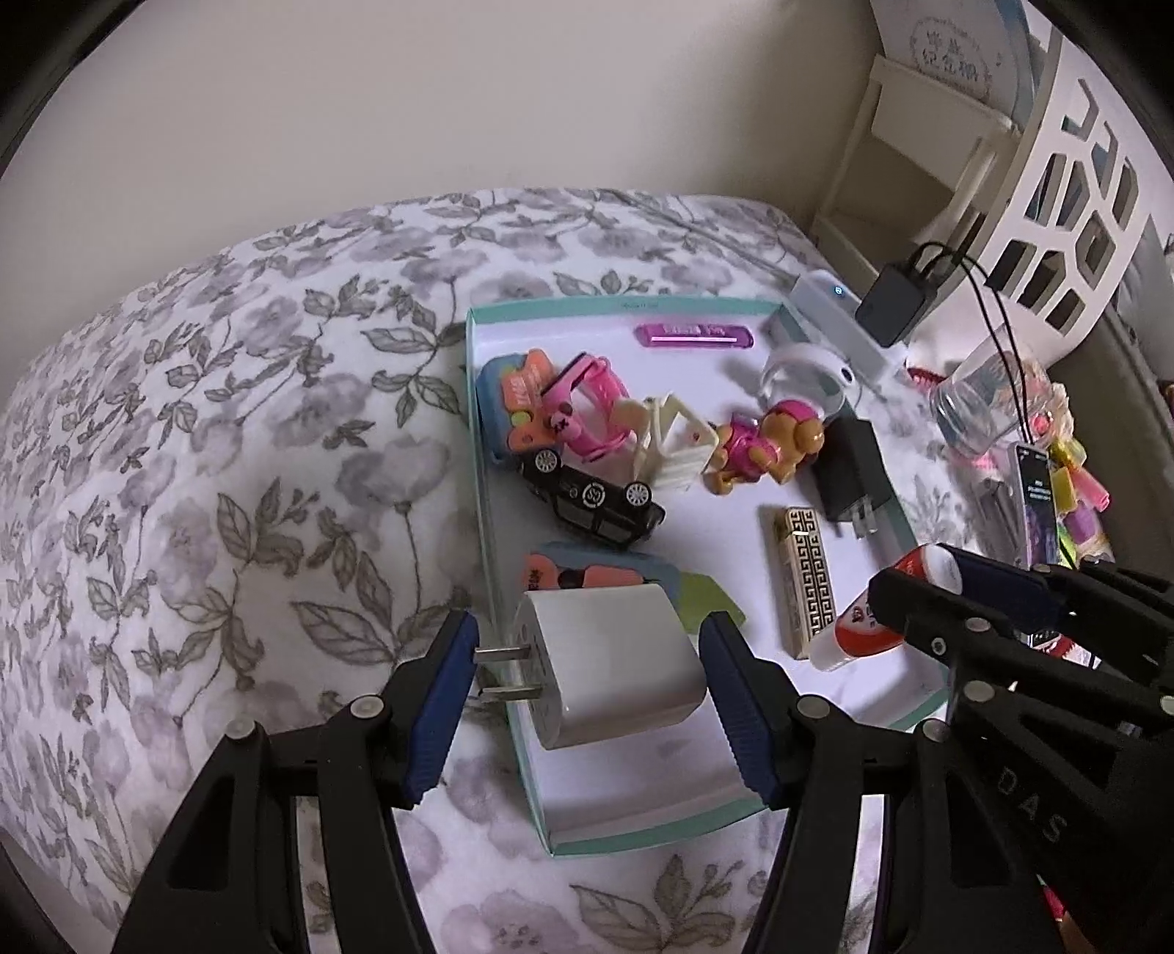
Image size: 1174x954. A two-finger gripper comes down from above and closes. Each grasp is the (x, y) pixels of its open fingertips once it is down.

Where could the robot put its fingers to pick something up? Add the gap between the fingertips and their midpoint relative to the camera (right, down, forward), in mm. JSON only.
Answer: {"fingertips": [[453, 562], [523, 537]], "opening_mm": 36, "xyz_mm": [-46, 22, 210]}

